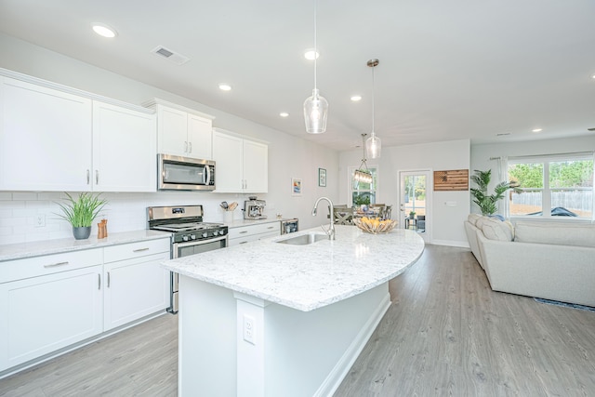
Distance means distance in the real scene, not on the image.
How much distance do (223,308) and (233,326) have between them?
113 mm

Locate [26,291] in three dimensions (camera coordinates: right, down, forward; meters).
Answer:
(-1.96, 0.67, 1.94)

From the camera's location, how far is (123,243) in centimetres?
247

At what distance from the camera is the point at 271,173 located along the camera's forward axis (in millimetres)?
5293

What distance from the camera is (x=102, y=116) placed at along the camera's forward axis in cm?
256

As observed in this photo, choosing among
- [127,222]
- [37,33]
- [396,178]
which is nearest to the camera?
[37,33]

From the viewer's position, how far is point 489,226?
3.74 m

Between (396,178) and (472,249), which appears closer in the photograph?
(472,249)

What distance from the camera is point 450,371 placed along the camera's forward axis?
197cm

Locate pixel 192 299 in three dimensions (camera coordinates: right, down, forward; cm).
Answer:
(-62, 60, 158)

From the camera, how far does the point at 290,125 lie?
514 cm

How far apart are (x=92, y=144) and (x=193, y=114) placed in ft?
3.94

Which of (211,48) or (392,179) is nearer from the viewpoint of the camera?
(211,48)

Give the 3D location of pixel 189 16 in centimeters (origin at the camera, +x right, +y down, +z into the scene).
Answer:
(-82, -137, 202)

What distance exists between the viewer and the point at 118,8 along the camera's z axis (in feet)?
6.31

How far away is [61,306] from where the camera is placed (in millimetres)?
2109

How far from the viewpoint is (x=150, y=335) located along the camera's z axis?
8.10 feet

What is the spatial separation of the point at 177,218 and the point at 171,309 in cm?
110

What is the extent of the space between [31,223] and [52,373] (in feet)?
4.13

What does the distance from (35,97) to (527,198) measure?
941 centimetres

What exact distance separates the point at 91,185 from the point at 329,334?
2.47m

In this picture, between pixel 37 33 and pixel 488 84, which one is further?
pixel 488 84

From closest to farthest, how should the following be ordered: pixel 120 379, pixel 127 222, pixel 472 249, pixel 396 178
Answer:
pixel 120 379
pixel 127 222
pixel 472 249
pixel 396 178
